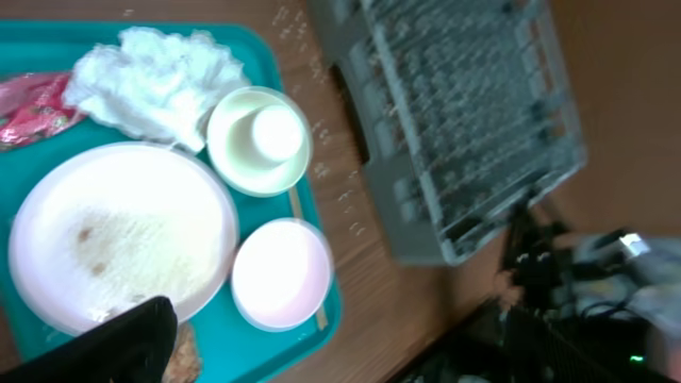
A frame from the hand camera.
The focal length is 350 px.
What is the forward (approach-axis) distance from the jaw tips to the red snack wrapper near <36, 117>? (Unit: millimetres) 225 millimetres.
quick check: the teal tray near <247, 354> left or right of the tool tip Should be left.
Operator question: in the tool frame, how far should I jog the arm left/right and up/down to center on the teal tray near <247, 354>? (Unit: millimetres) The gripper should go 109 millimetres left and 272 millimetres down.
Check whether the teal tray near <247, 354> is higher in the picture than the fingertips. No.
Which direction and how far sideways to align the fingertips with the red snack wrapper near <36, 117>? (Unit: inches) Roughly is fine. My estimate is 10 inches left.
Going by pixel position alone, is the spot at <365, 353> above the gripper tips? No.
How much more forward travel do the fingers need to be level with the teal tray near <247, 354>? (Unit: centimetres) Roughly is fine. 20 centimetres or so.
